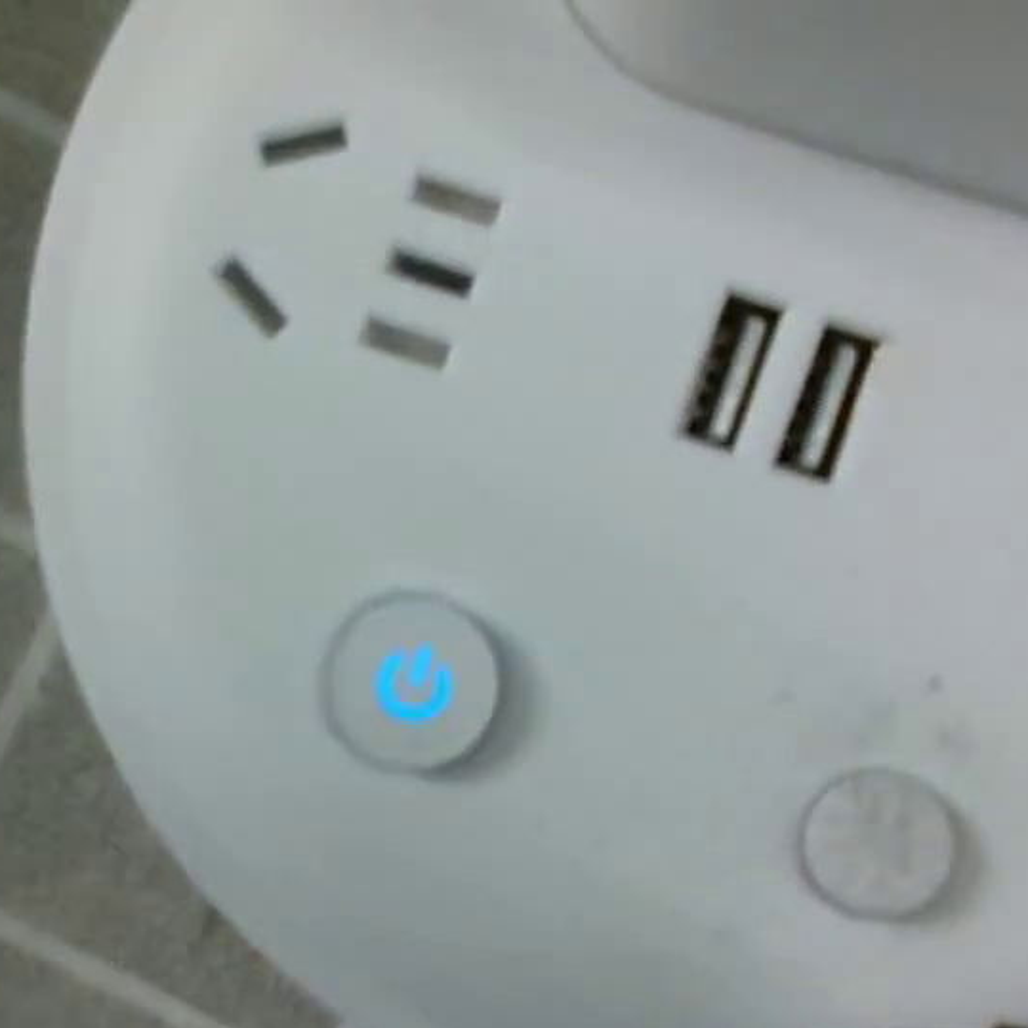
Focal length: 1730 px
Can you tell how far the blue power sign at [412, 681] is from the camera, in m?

0.149 m

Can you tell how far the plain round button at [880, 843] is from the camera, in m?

0.148 m

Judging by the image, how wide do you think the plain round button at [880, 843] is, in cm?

1.5 cm

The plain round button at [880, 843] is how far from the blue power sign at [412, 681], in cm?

4.2 cm

